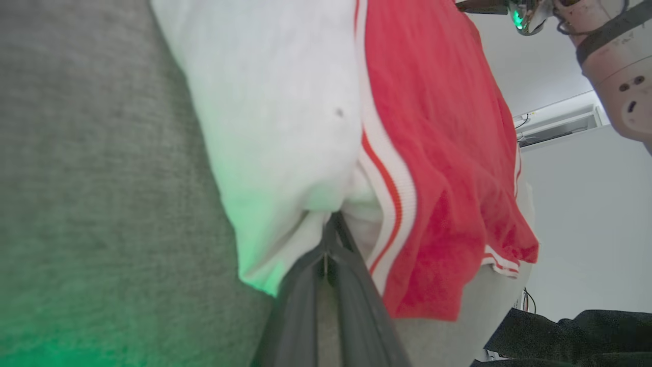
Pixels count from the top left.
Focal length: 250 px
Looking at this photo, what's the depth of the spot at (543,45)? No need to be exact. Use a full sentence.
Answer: Measured from the camera, the spot at (543,45) is 78 cm away.
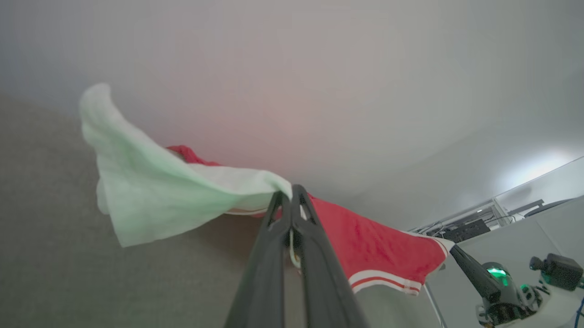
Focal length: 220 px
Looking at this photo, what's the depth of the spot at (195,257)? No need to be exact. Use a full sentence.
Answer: Measured from the camera, the spot at (195,257) is 22 cm away.
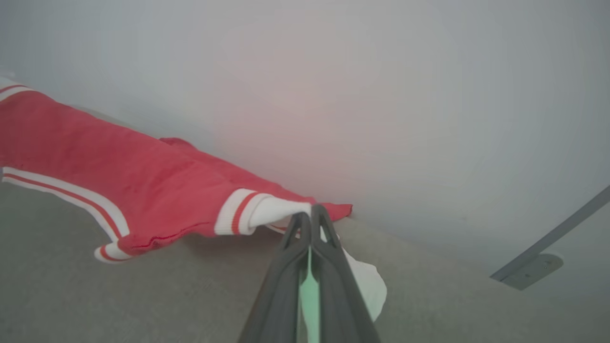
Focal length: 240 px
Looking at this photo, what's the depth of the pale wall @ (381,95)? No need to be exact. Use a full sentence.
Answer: Measured from the camera, the pale wall @ (381,95) is 30 cm away.
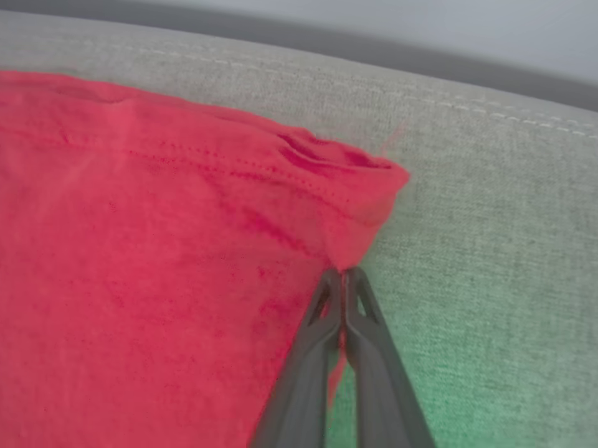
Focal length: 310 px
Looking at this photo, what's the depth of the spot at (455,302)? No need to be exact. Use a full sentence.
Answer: Measured from the camera, the spot at (455,302) is 13 cm away.
